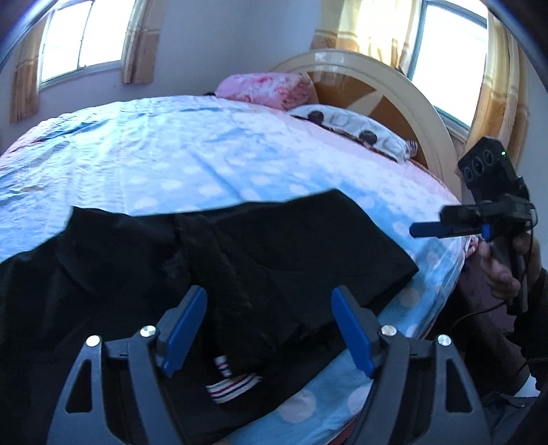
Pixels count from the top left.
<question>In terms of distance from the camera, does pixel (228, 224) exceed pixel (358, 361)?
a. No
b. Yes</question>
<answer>b.</answer>
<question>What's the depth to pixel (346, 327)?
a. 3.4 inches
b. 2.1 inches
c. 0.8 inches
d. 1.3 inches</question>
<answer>a.</answer>
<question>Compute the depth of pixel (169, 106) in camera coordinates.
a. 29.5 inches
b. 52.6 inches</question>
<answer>a.</answer>
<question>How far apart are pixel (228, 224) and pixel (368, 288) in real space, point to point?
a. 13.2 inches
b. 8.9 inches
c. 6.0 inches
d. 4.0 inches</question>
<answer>c.</answer>
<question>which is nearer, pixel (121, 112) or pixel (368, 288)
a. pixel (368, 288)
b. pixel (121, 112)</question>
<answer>a.</answer>
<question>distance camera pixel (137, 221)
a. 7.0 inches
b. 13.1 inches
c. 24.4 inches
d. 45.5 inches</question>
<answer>a.</answer>
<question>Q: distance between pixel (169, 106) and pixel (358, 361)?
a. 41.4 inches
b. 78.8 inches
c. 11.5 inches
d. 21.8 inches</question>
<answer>a.</answer>
